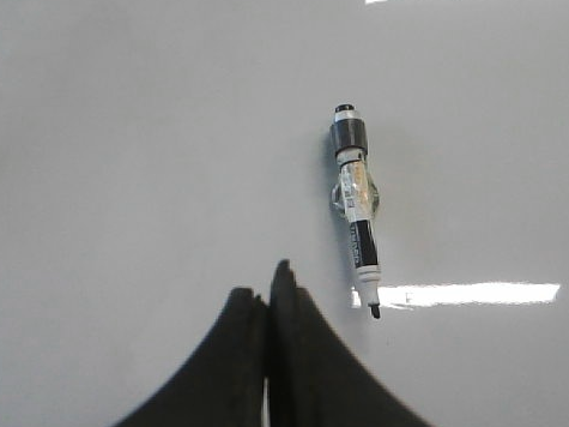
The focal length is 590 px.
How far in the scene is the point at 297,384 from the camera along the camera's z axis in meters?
0.09

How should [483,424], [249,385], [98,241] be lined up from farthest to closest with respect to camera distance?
[98,241] > [483,424] > [249,385]

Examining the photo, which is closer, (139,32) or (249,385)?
(249,385)

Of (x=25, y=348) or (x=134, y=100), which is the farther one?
(x=134, y=100)

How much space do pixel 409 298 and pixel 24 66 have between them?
12.32 inches

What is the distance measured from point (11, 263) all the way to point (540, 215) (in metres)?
0.35

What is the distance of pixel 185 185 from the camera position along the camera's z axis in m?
0.40

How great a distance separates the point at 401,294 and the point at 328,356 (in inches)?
11.51

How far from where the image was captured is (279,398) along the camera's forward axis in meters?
0.10

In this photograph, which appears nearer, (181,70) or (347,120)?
(347,120)

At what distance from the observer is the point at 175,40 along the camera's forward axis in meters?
0.42

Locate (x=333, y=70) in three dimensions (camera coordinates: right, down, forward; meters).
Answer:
(0.035, -0.101, 0.411)

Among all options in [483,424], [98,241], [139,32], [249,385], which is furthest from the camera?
[139,32]

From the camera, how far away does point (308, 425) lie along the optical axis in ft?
0.25

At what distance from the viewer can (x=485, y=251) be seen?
1.246 ft

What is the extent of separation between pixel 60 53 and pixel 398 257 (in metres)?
0.28

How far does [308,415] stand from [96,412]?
0.33 metres

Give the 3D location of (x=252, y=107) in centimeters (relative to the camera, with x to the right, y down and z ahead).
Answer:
(-2.3, -7.4, 40.8)

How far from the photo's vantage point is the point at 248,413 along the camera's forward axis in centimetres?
7.8

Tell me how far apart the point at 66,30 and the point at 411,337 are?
322 millimetres

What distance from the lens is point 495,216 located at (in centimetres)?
38.5

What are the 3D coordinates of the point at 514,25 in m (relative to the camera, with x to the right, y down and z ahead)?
(0.160, -0.131, 0.412)

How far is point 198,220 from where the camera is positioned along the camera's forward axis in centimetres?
39.3
